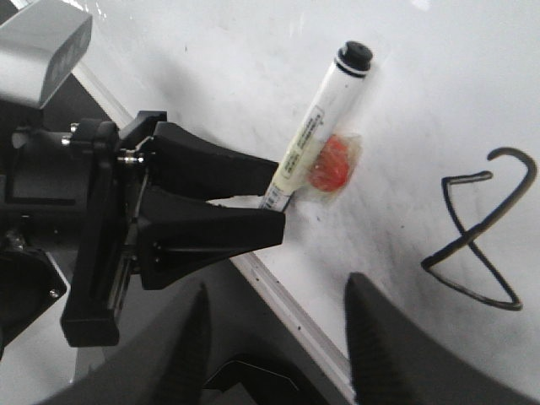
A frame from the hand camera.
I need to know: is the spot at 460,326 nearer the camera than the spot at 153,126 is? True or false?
True.
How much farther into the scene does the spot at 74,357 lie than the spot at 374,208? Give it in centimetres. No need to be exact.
~22 cm.
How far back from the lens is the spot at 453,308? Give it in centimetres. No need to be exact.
~19 cm.
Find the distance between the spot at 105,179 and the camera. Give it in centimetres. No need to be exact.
~18 cm.
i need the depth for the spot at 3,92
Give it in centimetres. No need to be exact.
~17 cm.
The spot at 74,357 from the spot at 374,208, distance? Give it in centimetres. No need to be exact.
~37 cm.
